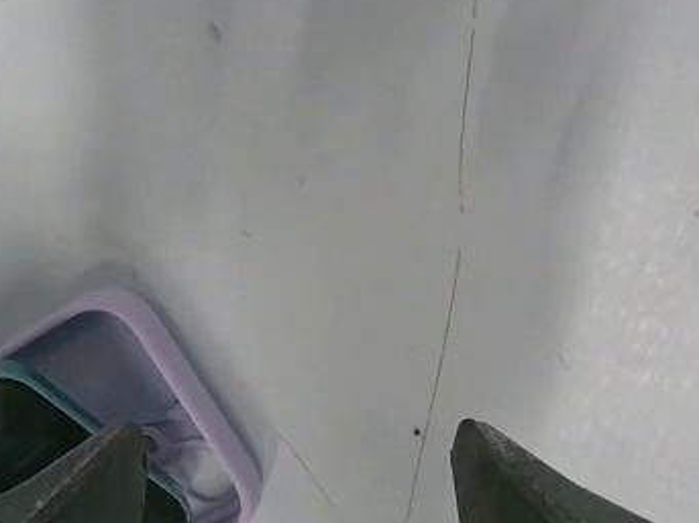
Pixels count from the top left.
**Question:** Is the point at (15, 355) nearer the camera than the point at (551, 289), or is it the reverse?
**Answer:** the point at (551, 289)

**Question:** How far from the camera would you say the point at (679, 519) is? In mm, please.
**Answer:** 199 mm

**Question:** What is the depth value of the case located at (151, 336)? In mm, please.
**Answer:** 210 mm

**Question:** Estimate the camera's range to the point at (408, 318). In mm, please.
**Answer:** 196 mm

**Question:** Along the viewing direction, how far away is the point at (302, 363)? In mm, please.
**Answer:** 204 mm

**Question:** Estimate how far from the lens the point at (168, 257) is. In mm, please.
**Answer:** 203 mm

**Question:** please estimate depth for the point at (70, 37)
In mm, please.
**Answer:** 193 mm

